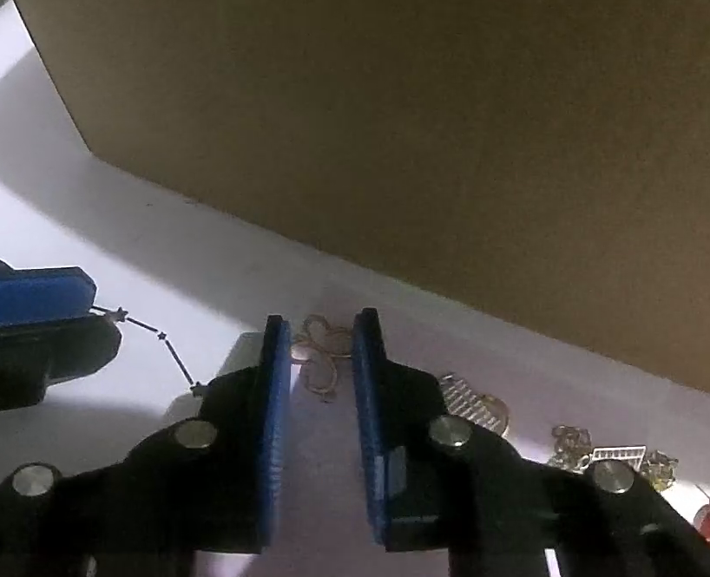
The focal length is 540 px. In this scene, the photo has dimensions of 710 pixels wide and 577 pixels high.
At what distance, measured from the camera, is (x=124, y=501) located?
67 millimetres

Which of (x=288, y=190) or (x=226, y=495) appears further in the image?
(x=288, y=190)

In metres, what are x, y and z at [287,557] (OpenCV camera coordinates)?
(-0.014, 0.062, 0.110)

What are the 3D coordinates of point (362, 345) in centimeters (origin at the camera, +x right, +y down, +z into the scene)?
(0.2, 1.2, 10.9)

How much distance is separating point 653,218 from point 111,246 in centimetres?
13.9

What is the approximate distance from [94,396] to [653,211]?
0.132 metres

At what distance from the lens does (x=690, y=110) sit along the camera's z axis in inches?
2.26

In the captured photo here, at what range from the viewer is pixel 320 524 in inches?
4.46

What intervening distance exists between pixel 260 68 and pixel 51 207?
0.105 meters

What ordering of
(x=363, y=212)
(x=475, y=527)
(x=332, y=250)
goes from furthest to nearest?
1. (x=332, y=250)
2. (x=363, y=212)
3. (x=475, y=527)

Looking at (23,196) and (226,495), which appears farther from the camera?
(23,196)

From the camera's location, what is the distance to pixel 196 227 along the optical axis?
149 mm

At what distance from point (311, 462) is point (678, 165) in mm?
97

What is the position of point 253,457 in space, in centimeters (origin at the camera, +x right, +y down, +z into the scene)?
(-1.6, 2.8, 8.2)

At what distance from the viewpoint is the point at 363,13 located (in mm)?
68

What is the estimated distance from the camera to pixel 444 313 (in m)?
0.136

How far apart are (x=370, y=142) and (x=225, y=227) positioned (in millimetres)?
68

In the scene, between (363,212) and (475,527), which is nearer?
(475,527)

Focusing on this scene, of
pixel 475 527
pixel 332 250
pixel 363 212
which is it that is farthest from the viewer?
pixel 332 250

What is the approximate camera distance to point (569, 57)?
6.0cm

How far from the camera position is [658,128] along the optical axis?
63 millimetres

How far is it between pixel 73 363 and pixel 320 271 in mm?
69

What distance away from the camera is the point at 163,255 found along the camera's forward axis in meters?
0.145
